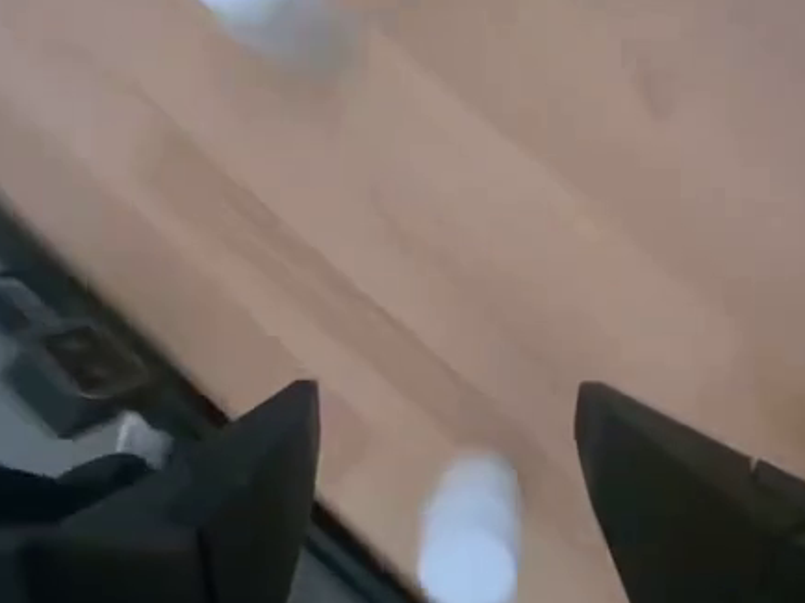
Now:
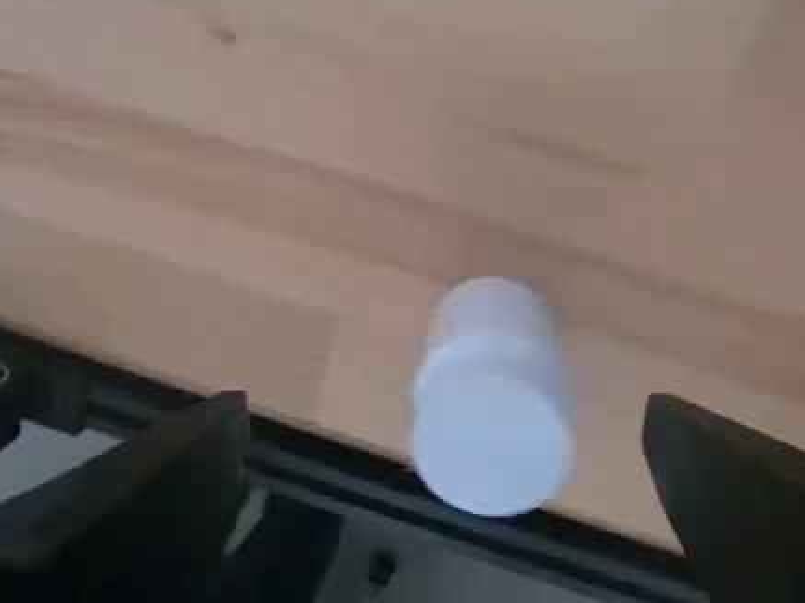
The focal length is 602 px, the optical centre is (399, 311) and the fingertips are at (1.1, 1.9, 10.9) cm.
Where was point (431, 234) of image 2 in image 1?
[461, 406]
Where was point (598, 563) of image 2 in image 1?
out of view
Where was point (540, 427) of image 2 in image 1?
[499, 565]
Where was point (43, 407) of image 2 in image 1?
[149, 405]
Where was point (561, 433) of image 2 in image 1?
[511, 572]
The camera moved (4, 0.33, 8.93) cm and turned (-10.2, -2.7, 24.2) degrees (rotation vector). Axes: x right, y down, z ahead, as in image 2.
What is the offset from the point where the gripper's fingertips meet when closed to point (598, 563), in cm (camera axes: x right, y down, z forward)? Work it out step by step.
In image 1: out of view, so can't triangulate
Estimated depth ≈ 22.5 cm
Right of the camera = (x - centre x) × depth / focal length = (598 - 399) × 22.5 / 602 = 7.4 cm
Down from the camera = (y - centre y) × depth / focal length = (563 - 311) × 22.5 / 602 = 9.4 cm
From the fingertips = (right, down, depth) - fingertips = (7.4, 9.4, 22.5) - (1.1, 1.9, 10.9) = (6.3, 7.5, 11.6) cm
Is that point where the fingertips would close? no
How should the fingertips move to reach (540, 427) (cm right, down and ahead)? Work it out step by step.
In image 1: (499, 565)
Lens distortion: small
Corrected for the turn = (499, 565) rotated by (10.2, 2.7, -24.2) degrees = (592, 386)
Disparity in x = 592 - 540 = 52 px
Pixels from centre = 592 - 399 = 193 px
Depth = (focal length × move right - pixels from centre × move ahead) / disparity = (602 × 4 - 193 × 8.93) / 52 = (2408 - 1723.49) / 52 = 684.51 / 52 = 13.2 cm
Right of the camera = (x - centre x) × depth / focal length = (540 - 399) × 13.2 / 602 = 3.1 cm
Down from the camera = (y - centre y) × depth / focal length = (427 - 311) × 13.2 / 602 = 2.5 cm
From the fingertips = (right, down, depth) - fingertips = (3.1, 2.5, 13.2) - (1.1, 1.9, 10.9) = (2.0, 0.6, 2.3) cm
Is that point where the fingertips would close? no
